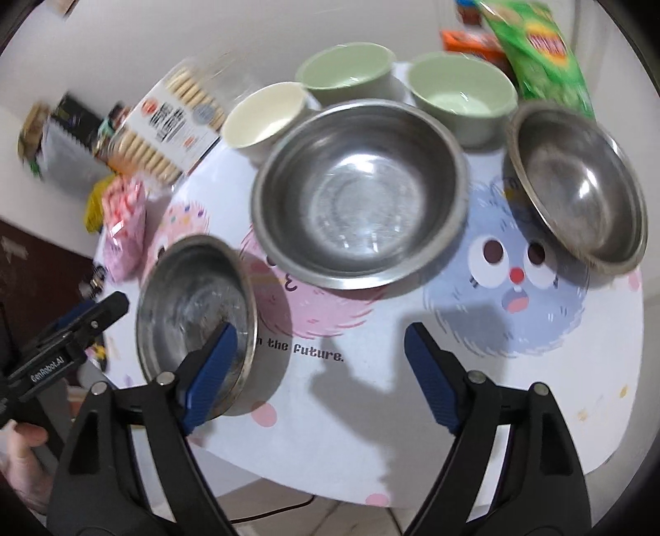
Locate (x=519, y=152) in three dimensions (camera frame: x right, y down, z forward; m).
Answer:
(0.162, -0.087, 0.144)

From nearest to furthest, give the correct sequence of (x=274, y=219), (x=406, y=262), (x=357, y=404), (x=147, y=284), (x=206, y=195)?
1. (x=406, y=262)
2. (x=357, y=404)
3. (x=274, y=219)
4. (x=147, y=284)
5. (x=206, y=195)

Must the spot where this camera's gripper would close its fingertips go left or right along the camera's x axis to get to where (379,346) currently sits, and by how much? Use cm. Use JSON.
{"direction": "right", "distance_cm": 4.7}

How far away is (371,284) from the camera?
15.9 centimetres

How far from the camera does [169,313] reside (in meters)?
0.259

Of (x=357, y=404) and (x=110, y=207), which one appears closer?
(x=357, y=404)

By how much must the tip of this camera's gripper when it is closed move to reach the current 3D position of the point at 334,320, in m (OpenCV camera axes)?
(0.012, 0.015, 0.081)

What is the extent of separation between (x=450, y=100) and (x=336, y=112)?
0.150 metres

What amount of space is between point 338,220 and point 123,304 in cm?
19.9

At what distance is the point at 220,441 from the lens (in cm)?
20.8

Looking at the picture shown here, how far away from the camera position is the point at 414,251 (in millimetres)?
190

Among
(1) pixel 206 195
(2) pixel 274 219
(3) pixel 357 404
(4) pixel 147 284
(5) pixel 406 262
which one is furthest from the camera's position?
(1) pixel 206 195

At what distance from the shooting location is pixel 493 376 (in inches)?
5.86

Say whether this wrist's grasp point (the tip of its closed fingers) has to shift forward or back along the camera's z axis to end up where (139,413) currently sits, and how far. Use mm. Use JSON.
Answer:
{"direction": "back", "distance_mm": 74}

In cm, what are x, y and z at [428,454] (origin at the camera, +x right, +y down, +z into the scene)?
(8.8, 15.8, 14.6)

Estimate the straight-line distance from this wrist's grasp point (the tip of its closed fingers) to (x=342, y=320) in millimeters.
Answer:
82

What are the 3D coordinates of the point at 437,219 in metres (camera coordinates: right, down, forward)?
(0.090, -0.031, 0.177)

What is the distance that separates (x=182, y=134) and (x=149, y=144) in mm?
55

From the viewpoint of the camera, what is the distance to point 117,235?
292mm

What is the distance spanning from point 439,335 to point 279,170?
0.203 metres

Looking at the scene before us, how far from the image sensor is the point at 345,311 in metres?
0.210

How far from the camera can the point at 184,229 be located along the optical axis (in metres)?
0.320

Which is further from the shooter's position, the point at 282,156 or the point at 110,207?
the point at 110,207

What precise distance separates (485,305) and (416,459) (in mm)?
139

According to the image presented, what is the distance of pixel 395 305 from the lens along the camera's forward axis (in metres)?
0.196

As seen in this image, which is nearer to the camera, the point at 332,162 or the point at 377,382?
the point at 377,382

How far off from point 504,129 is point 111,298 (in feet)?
1.216
